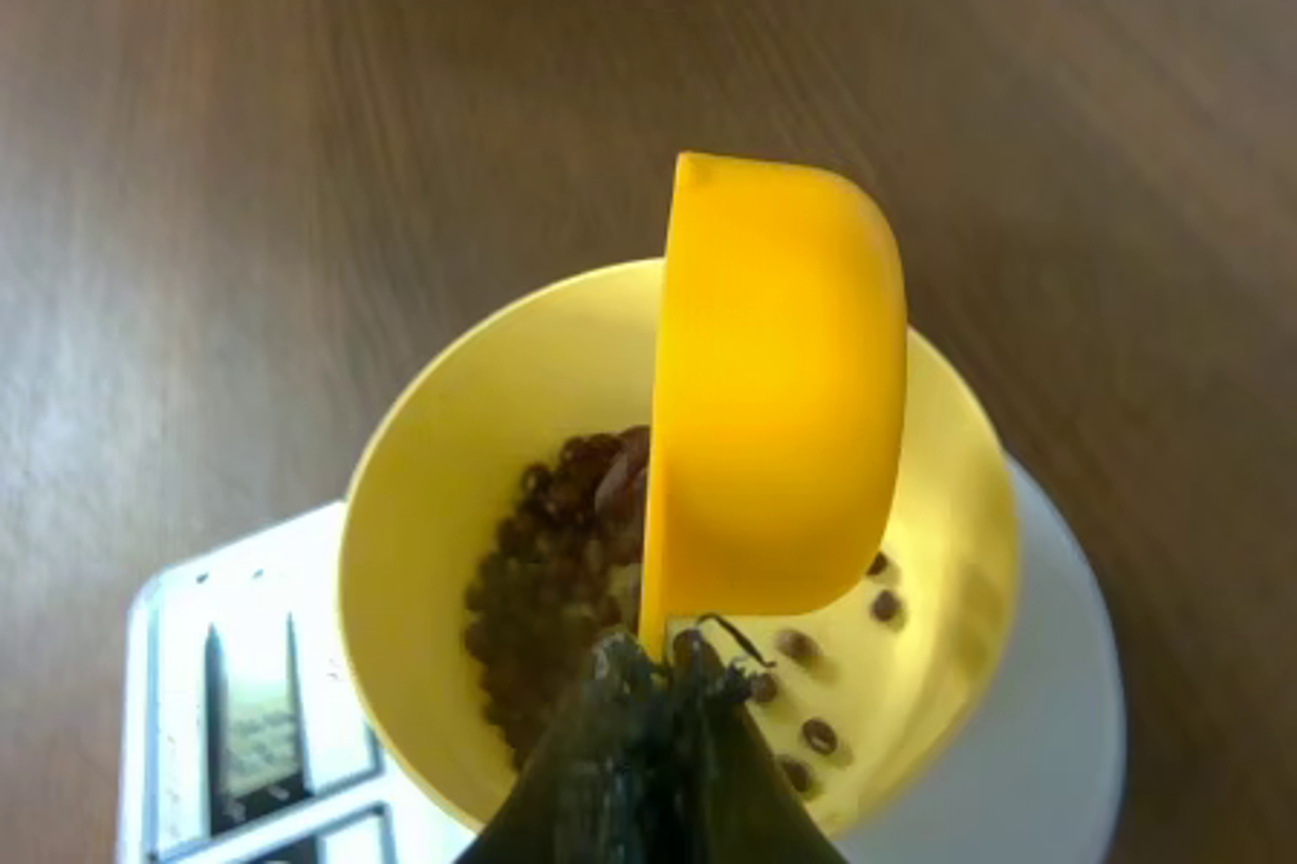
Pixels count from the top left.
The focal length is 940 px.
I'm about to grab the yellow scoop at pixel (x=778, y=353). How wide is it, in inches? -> About 1.2 in.
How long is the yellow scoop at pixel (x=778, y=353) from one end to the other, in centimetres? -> It measures roughly 5.7 cm.
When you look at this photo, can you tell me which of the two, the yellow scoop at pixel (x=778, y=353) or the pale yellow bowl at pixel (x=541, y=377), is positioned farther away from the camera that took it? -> The pale yellow bowl, I'd say.
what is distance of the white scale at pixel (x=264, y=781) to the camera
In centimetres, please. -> Close to 20.8 cm.
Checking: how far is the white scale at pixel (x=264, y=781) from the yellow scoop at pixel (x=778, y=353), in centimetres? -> Just about 17.3 cm.
